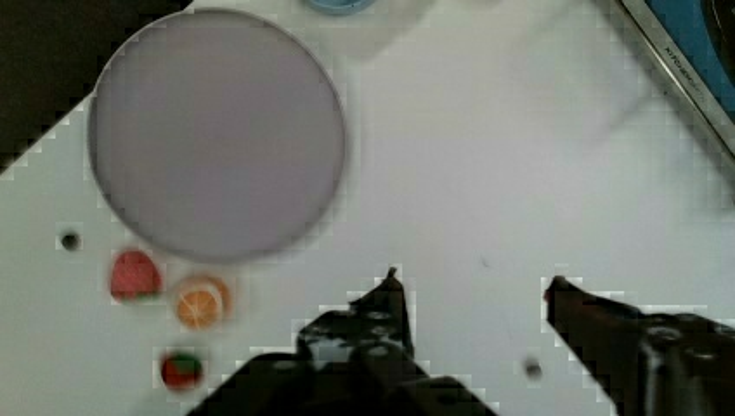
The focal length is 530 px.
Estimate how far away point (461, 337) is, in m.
0.528
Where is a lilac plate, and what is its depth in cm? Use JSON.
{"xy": [217, 130], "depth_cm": 50.2}
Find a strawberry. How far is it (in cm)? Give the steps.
Position in the image: (136, 274)
Endpoints: (136, 250), (136, 297)
Span in pixels = 297 - 250 = 47 px
Real span ≈ 4.6 cm
Distance from the camera = focal length · real span / span in pixels = 530 · 4.6 / 47 = 51.9 cm
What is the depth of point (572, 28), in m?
0.538
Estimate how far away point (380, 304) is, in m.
0.137
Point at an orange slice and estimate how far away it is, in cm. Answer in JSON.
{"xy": [201, 302], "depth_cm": 52.0}
